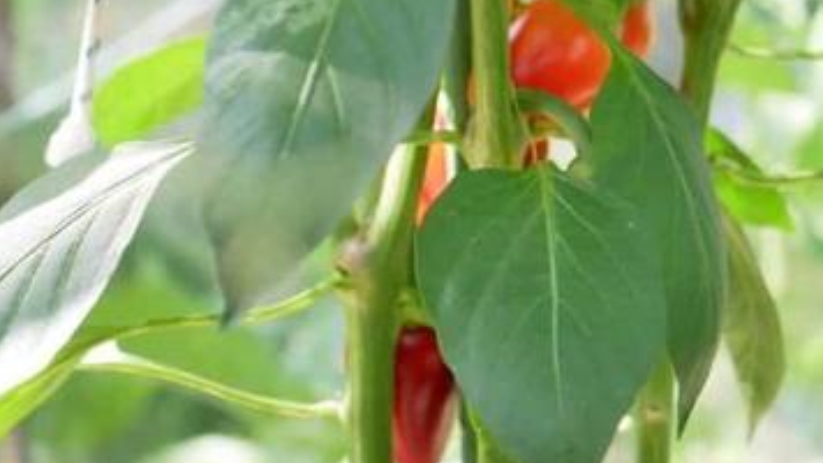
**Question:** How far away does the pointed leaf at <669, 207> sit from the point where this was shot?
**Answer:** 85.5cm

**Question:** Length of the pointed leaf at <669, 207> (longest side)?
**Answer:** 8.2cm

**Question:** Depth to the green leaf at <315, 93>, please.
**Answer:** 77.4cm

